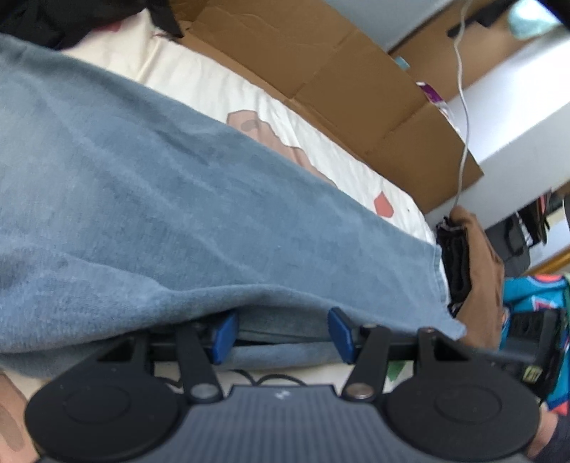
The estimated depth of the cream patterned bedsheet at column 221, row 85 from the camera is 12.5 inches.
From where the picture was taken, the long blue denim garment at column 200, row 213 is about 8.2 inches away.
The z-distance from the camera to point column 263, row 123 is 13.1 inches.
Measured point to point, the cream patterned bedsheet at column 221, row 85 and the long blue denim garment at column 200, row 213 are 9.2 inches apart.
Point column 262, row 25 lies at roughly 15.1 inches from the camera.
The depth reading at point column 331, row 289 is 10.3 inches.
